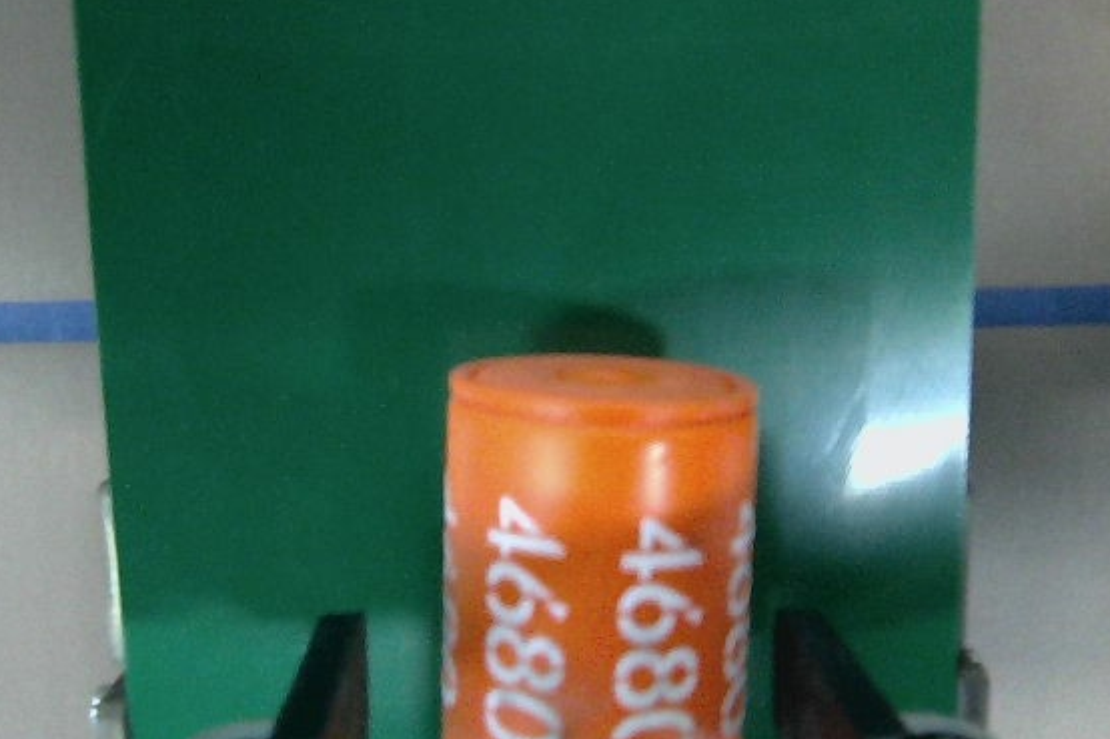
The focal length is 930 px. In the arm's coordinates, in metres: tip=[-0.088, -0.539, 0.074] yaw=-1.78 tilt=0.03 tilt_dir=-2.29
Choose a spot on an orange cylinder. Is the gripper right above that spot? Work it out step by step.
Orange cylinder: at (602, 571)
Where the gripper would land: (577, 644)
Gap right in the image ≈ -0.001 m
Gap up in the image ≈ 0.027 m
Image right, in the arm's axes = (cos(yaw), sin(yaw)) = (cos(-1.78), sin(-1.78)) = (-0.208, -0.978)
Image up, in the arm's axes = (-sin(yaw), cos(yaw)) = (0.978, -0.208)
Move = gap right * image right + gap up * image up = -0.001 * (-0.208, -0.978) + 0.027 * (0.978, -0.208) = (0.027, -0.005) m
Target = tip + move = (-0.088, -0.539) + (0.027, -0.005) = (-0.061, -0.544) m
Length of the move = sqrt(0.027^2 + (-0.005)^2) = 0.027 m
Lined up (within 0.02 m)? 0.027 >= 0.02, so no
